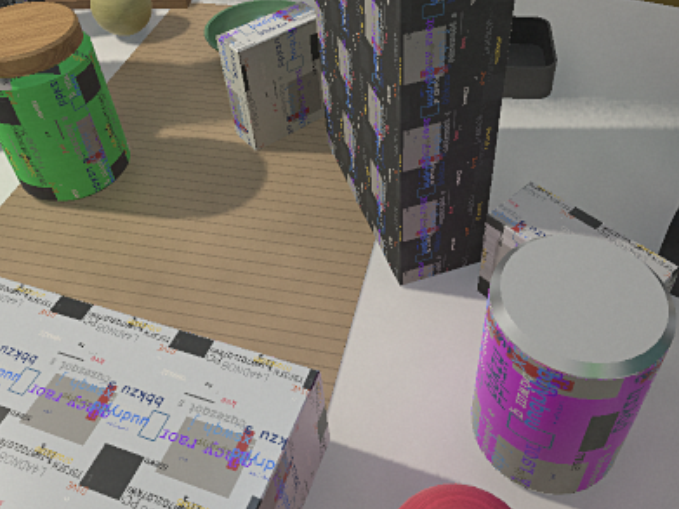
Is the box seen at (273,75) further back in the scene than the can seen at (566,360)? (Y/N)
Y
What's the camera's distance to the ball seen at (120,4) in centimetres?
61.1 cm
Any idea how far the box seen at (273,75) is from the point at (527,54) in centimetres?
24.3 cm
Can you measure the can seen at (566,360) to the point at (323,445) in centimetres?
14.3 cm
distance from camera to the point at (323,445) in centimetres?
34.7 cm
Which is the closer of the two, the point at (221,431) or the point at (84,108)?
The point at (221,431)
